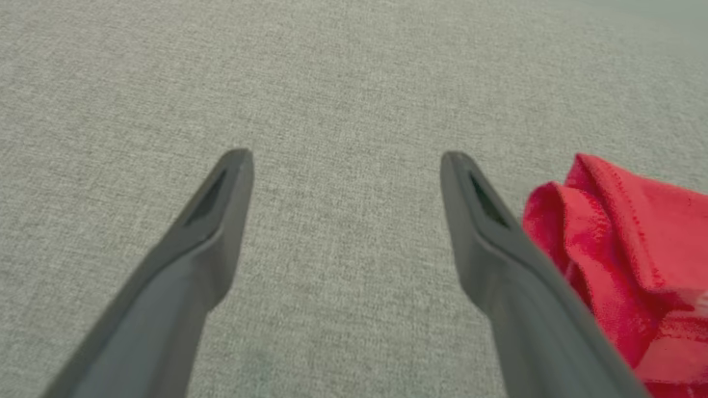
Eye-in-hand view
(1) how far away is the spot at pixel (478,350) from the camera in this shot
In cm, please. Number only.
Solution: 16.9
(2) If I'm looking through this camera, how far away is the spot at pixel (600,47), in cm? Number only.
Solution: 32.1
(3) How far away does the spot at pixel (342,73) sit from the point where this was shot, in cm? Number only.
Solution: 24.7
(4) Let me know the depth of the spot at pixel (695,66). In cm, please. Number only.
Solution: 33.5
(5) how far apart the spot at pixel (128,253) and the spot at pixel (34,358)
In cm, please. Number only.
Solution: 4.1
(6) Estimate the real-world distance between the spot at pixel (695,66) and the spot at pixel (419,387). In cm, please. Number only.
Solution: 32.7
